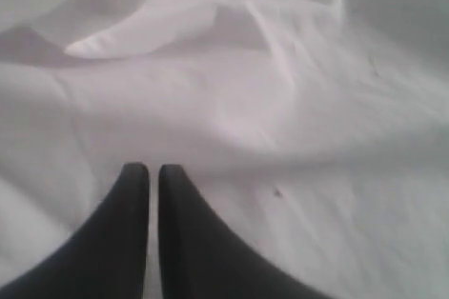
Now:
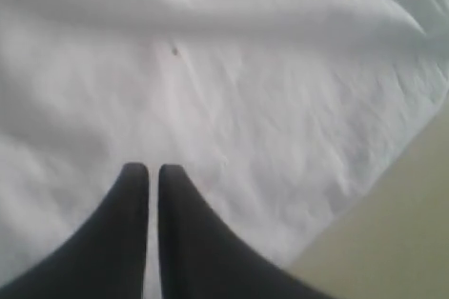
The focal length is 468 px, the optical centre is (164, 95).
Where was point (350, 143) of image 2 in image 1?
out of view
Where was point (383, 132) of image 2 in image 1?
out of view
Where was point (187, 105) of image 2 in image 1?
[299, 247]
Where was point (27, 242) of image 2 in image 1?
out of view
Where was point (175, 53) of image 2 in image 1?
[278, 195]
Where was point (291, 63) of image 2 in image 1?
[408, 185]
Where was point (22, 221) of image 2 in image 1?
out of view
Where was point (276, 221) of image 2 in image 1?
out of view
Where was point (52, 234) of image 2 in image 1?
out of view
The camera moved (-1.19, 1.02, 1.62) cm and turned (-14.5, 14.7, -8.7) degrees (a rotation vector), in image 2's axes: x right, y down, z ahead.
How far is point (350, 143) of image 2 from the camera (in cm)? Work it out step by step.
Match in image 1: out of view, so can't triangulate
Estimated depth ~ 24.8 cm
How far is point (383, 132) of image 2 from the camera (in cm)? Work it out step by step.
Match in image 1: out of view, so can't triangulate
Estimated depth ~ 26.5 cm
